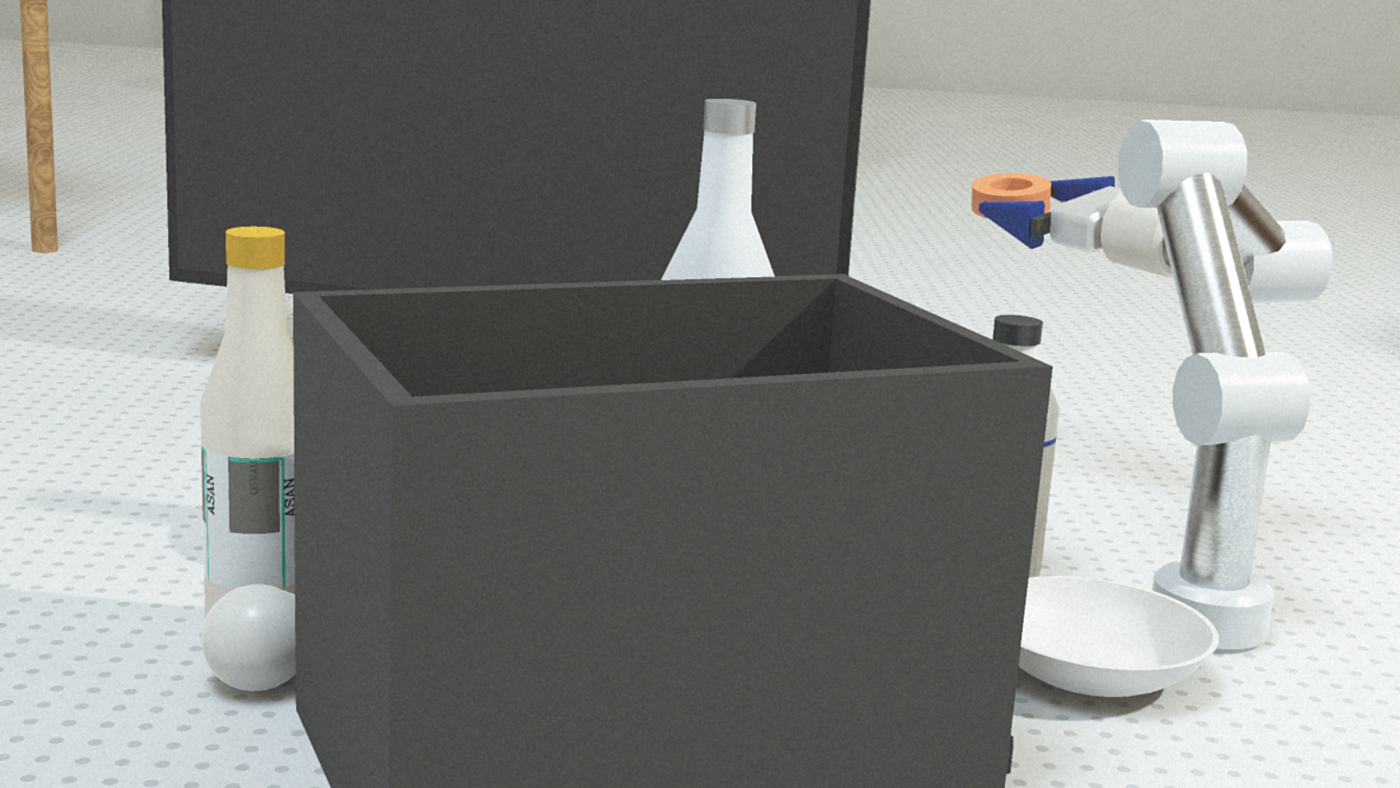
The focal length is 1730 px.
* **nearest pick (the bulb seen at (x=251, y=637), point (x=681, y=574)):** point (x=681, y=574)
* **depth to the monitor seen at (x=501, y=134):** 54.8in
* **distance from camera to the bottle seen at (x=250, y=427):** 36.0in
* **sensor-to-point (x=1070, y=237) distance:** 48.2in
* **point (x=680, y=68) range from camera:** 53.1in
